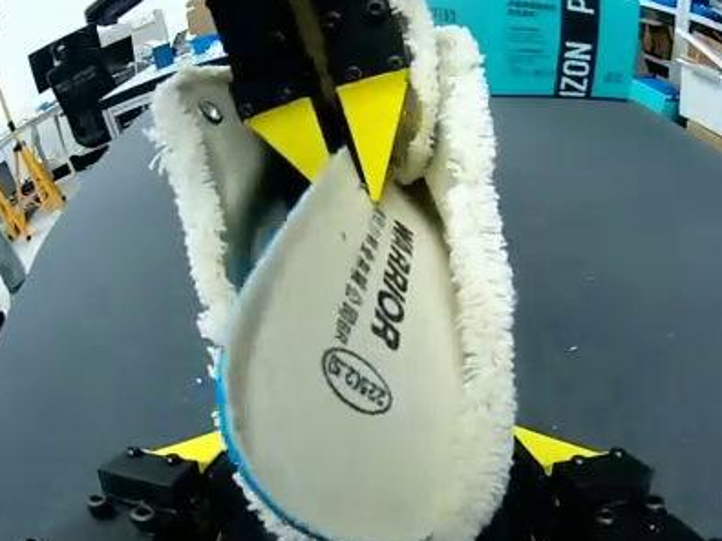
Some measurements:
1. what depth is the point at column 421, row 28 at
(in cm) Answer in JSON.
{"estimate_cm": 8.9}
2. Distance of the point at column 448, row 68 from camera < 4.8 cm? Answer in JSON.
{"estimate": false}
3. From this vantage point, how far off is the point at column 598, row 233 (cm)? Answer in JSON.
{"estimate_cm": 18.6}
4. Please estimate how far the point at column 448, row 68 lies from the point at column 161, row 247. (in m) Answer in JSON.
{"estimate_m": 0.194}
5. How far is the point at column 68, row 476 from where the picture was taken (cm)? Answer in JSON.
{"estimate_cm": 10.5}
